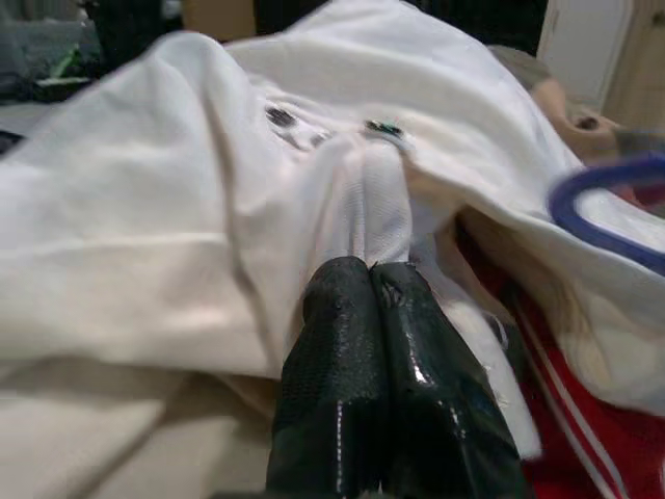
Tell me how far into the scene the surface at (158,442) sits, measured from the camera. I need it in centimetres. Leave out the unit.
10.2
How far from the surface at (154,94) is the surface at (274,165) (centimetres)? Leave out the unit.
4.9
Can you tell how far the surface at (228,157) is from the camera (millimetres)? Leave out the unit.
120
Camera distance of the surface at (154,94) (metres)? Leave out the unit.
0.132
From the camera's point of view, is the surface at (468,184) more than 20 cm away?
No
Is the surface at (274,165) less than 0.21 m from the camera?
Yes
